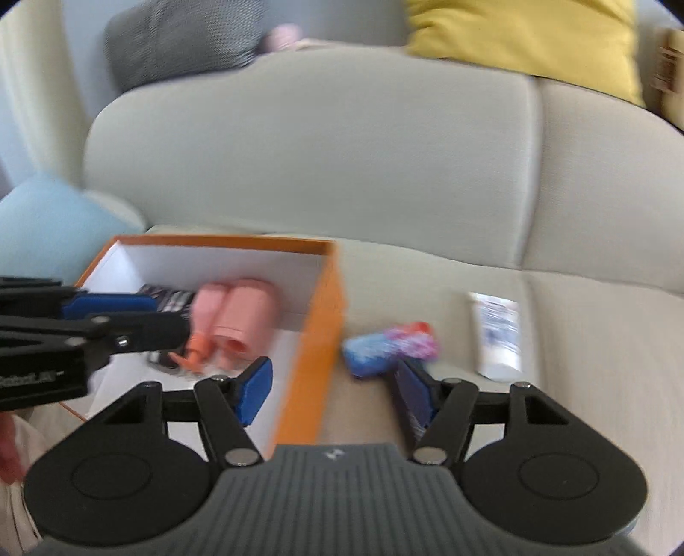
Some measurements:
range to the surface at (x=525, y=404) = 0.072 meters
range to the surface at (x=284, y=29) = 0.399 meters
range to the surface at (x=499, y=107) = 0.304 meters
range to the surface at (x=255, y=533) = 0.035 meters
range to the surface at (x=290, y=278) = 0.329 meters
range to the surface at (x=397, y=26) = 0.366 meters
